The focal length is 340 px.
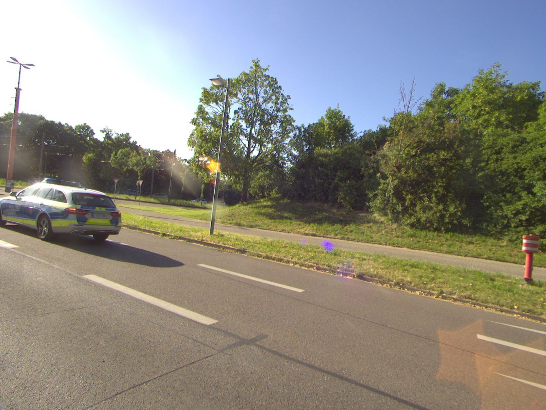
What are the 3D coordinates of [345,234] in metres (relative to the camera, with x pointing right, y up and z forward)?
(3.72, -1.47, 17.59)

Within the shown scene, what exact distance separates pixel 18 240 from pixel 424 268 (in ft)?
37.0

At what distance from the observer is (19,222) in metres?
9.49

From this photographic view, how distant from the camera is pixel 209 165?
1006 inches

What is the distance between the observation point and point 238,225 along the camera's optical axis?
2078cm

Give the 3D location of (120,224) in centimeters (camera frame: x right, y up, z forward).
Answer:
(-419, -53, 907)

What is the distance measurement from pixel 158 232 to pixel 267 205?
41.0 ft

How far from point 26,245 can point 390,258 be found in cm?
1057

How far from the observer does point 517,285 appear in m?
8.84

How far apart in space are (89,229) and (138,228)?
6.25m

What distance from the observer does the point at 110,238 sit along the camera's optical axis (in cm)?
918

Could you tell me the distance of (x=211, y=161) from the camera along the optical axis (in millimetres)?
24685

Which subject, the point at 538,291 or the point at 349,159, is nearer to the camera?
the point at 538,291

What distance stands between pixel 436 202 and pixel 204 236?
1194 cm

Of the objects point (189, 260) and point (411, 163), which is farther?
point (411, 163)

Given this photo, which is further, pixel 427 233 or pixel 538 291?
pixel 427 233

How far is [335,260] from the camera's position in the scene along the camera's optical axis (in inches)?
421

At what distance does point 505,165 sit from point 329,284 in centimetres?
1327

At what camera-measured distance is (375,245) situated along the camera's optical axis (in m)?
15.9

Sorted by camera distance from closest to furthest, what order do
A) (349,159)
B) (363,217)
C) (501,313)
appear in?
(501,313) → (363,217) → (349,159)

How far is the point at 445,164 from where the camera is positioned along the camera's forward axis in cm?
1871

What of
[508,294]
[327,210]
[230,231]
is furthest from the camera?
[327,210]

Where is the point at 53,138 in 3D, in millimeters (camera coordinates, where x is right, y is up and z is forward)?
(-45306, 13229, 67818)
